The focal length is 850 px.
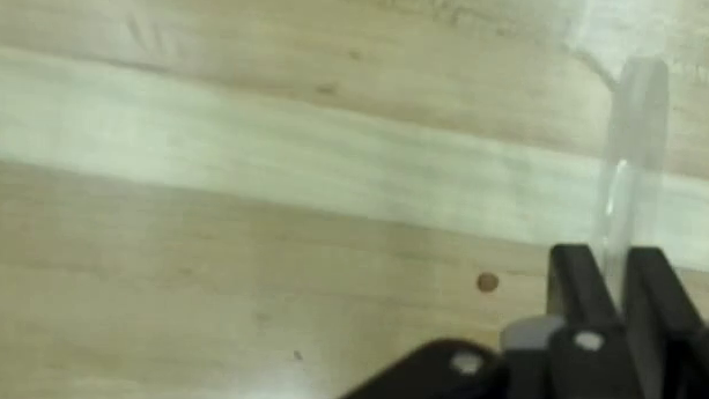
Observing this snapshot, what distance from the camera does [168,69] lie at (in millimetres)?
209

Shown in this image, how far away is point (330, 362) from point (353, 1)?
0.094 meters

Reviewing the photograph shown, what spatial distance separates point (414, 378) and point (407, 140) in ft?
0.365

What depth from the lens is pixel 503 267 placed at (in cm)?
22.8

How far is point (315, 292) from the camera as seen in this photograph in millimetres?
225

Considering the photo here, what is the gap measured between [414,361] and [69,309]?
0.418 feet

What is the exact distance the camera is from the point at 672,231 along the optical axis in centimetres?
23.1

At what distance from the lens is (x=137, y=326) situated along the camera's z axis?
222 mm

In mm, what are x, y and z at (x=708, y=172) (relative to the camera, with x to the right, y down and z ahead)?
(99, -8, 228)

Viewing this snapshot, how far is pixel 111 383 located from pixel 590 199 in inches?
5.27

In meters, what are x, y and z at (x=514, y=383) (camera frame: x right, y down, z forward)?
(0.023, 0.027, 0.121)

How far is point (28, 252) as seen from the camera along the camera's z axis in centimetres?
21.5

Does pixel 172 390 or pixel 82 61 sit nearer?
pixel 82 61

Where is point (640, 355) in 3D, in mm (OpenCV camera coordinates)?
(50, 27, 142)

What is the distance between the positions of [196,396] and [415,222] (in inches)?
2.88

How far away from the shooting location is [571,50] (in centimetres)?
21.6

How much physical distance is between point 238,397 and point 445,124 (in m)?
0.090

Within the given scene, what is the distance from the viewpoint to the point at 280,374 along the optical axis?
229 mm

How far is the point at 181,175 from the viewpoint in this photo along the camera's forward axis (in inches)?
8.45
